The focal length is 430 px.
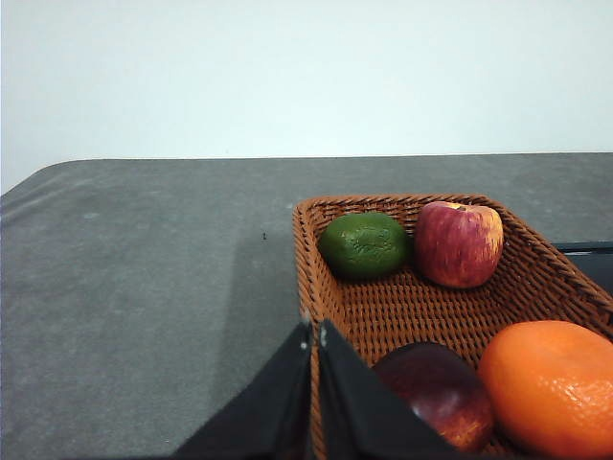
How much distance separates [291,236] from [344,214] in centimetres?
8.9

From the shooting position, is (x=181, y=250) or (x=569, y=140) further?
(x=569, y=140)

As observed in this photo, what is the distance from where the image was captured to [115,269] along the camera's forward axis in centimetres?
41.7

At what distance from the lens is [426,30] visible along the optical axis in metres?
0.683

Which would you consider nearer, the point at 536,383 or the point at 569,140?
the point at 536,383

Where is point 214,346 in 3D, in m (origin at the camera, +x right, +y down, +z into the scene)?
(-0.077, 0.087, 0.323)

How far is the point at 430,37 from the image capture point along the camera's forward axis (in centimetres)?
68.8

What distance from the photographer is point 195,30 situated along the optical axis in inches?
25.77

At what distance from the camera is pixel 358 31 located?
675mm

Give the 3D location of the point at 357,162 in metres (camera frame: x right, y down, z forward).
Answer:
(0.066, -0.113, 0.732)

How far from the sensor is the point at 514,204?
1.869 feet

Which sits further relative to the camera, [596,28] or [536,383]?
[596,28]

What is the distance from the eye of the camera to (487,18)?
2.242ft

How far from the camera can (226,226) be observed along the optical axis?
1.656 ft

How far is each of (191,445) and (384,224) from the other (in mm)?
313

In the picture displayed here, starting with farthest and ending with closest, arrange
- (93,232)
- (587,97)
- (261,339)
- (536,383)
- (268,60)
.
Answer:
(587,97) > (268,60) > (93,232) > (261,339) > (536,383)

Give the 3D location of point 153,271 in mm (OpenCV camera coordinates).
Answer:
(-157, 40, 414)

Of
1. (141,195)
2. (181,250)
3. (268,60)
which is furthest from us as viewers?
(268,60)

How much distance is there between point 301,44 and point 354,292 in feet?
1.514

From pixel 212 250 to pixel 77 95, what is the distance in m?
0.415

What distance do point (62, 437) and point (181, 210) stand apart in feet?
1.072

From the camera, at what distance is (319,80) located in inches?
27.54

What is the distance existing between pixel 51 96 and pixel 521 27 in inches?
29.27
